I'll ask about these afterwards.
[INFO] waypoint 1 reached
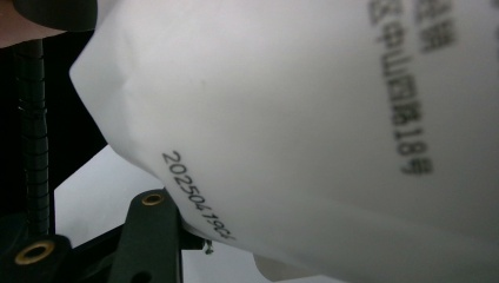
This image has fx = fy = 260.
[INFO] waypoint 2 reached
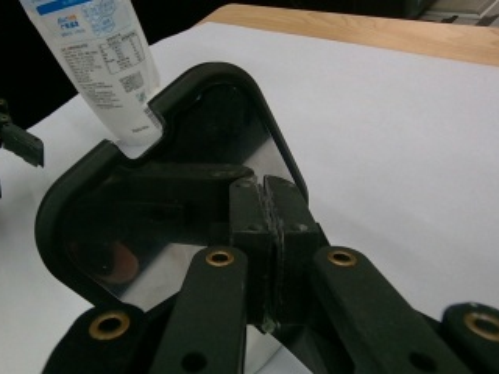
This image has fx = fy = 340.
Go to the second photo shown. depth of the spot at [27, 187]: 39.0 cm
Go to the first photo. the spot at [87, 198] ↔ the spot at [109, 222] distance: 7.5 cm
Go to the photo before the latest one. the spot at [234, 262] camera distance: 16.5 cm
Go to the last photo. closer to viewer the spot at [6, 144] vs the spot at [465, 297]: the spot at [465, 297]
